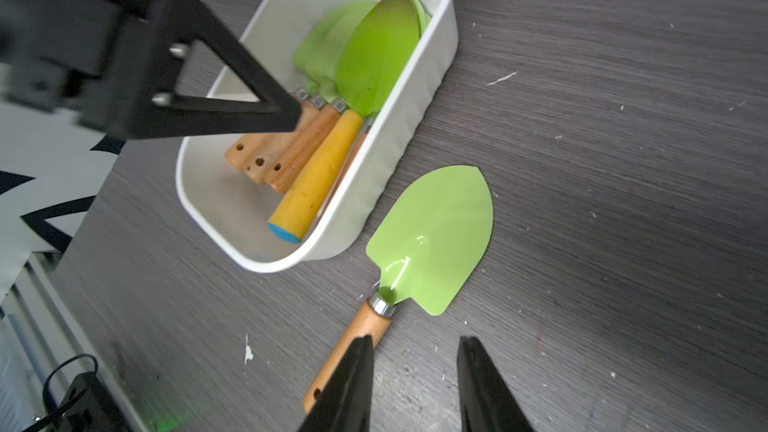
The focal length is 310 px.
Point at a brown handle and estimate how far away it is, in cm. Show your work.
Position in the image: (286, 167)
Endpoints: (272, 187), (331, 105)
Size in pixels = √((331 - 272)² + (187 - 105)²) = 101 px
True size ≈ 7.8 cm
Distance = focal length · true size / size in pixels = 310 · 7.8 / 101 = 23.9 cm
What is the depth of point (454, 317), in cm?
20.5
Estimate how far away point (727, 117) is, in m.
0.180
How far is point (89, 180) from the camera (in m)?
0.419
